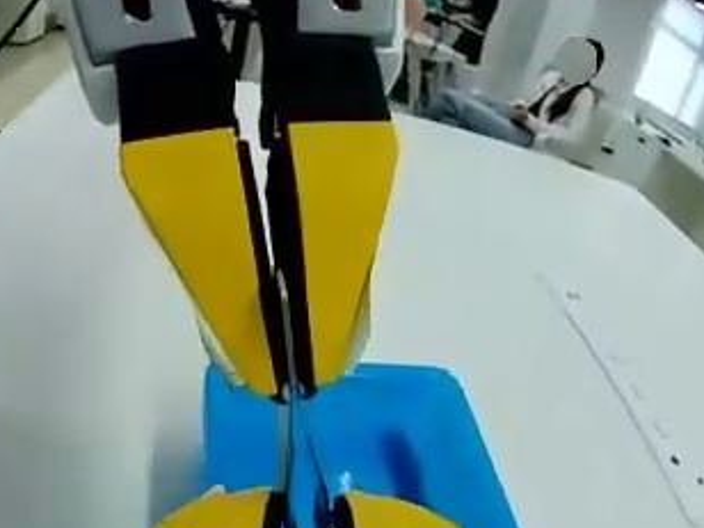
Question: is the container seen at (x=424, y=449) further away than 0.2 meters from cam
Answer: Yes.

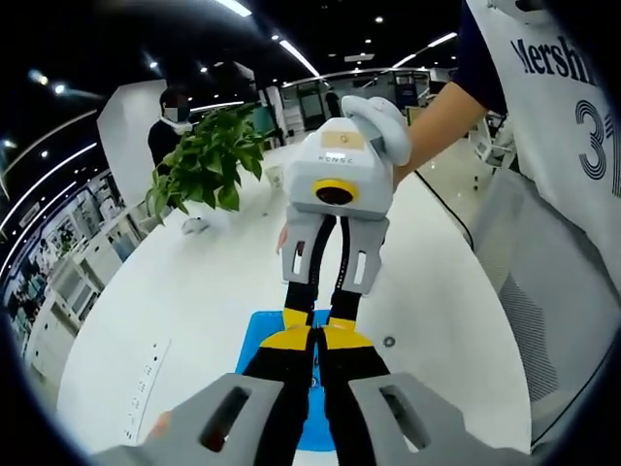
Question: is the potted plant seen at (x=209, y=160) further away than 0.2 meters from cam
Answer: Yes.

